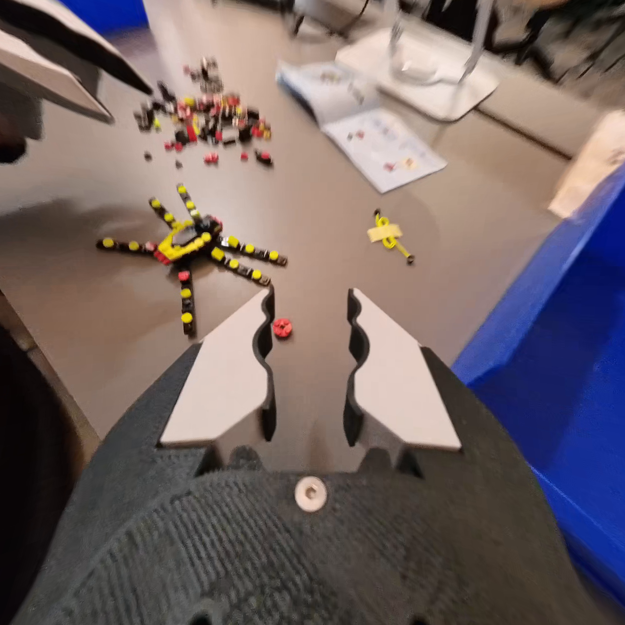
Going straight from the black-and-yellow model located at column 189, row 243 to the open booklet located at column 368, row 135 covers 27cm.
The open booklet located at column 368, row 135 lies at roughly 34cm from the camera.
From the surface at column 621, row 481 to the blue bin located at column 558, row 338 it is 11cm.
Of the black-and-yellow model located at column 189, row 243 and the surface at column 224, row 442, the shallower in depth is the surface at column 224, row 442.
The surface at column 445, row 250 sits 27cm from the camera.
